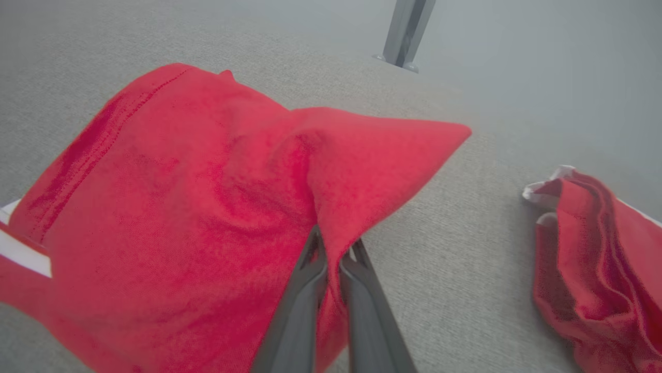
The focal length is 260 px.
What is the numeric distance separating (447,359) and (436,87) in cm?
26.7

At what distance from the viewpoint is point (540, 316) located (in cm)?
15.2

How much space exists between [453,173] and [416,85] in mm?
131

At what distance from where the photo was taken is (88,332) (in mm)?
119

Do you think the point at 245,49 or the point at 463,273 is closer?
the point at 463,273

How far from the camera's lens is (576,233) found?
149 mm

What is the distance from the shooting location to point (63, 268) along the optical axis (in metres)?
0.129

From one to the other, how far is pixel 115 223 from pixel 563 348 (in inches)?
10.67

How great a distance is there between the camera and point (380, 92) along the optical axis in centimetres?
26.2

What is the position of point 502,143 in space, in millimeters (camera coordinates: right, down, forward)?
(157, -58, 231)

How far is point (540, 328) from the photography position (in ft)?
0.487

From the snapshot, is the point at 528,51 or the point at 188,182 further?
the point at 528,51

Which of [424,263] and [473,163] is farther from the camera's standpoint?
[473,163]

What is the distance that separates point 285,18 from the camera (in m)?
0.581

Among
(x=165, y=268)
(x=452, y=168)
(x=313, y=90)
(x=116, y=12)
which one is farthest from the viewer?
(x=116, y=12)

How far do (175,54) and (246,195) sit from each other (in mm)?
235

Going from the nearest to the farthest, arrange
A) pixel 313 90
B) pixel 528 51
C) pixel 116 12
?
pixel 313 90 → pixel 116 12 → pixel 528 51

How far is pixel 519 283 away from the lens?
0.527 ft

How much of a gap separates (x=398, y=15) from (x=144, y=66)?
48.6 centimetres

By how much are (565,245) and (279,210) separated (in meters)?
0.169

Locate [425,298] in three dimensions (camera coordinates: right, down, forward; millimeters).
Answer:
(55, 54, 148)

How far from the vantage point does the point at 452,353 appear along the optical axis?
0.439 feet

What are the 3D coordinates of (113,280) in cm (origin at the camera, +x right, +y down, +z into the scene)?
(-11.0, 3.8, 12.6)
